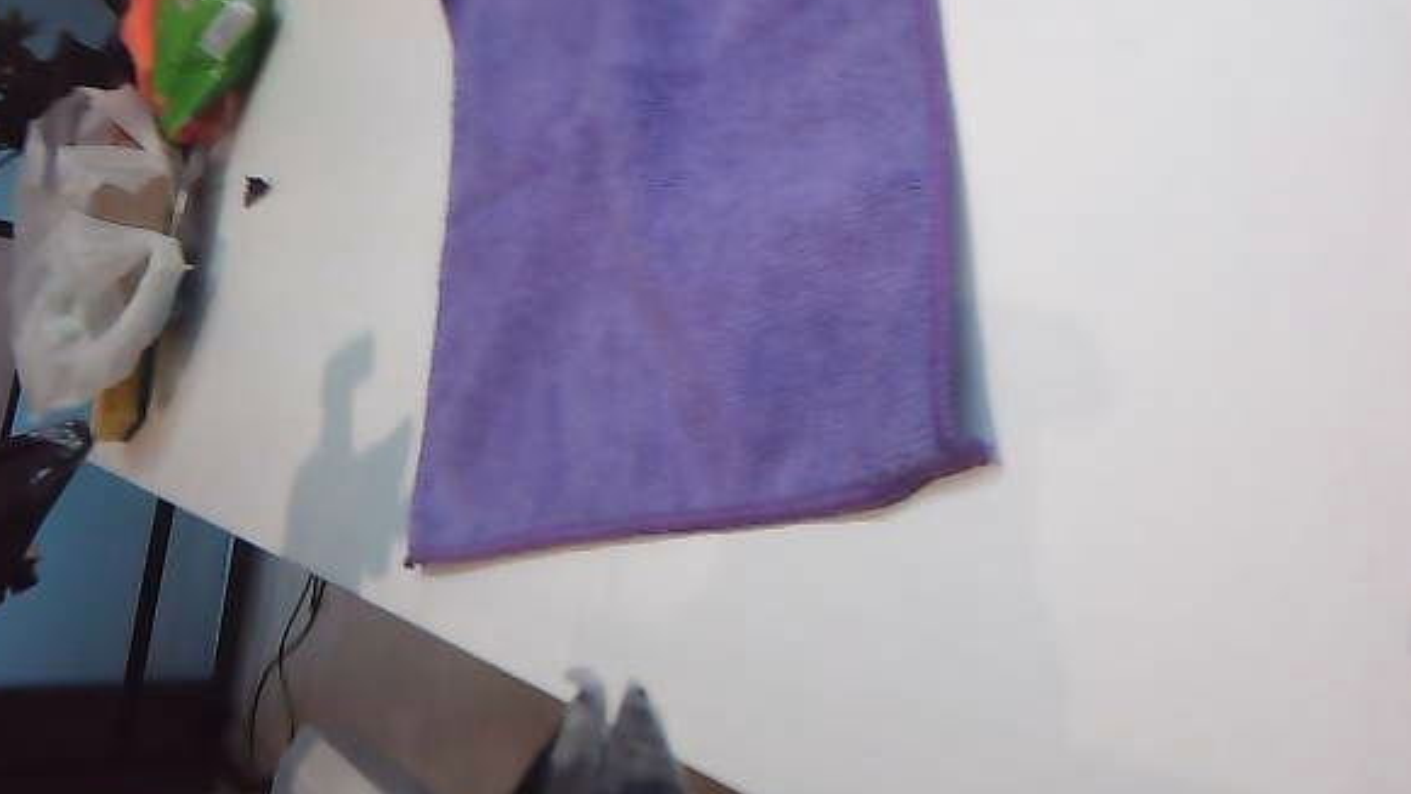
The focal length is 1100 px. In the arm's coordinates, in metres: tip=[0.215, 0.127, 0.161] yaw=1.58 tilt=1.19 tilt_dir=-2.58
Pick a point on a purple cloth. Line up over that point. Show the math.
Purple cloth: at (698, 314)
Going straight down, the gripper lands at: (1368, 707)
Gap right in the picture ≈ -0.168 m
Gap up in the picture ≈ 0.105 m
Picture right, in the arm's axes = (cos(yaw), sin(yaw)) = (cos(1.58), sin(1.58)) = (-0.009, 1.000)
Picture up, in the arm's axes = (-sin(yaw), cos(yaw)) = (-1.000, -0.009)
Move = gap right × picture right + gap up × picture up = -0.168 × (-0.009, 1.000) + 0.105 × (-1.000, -0.009) = (-0.103, -0.169) m
New position = tip + move = (0.215, 0.127) + (-0.103, -0.169) = (0.112, -0.042) m
Distance to move = √((-0.103)² + (-0.169)²) = 0.198 m
Lined up already (within 0.02 m)? 0.198 ≥ 0.02, so no
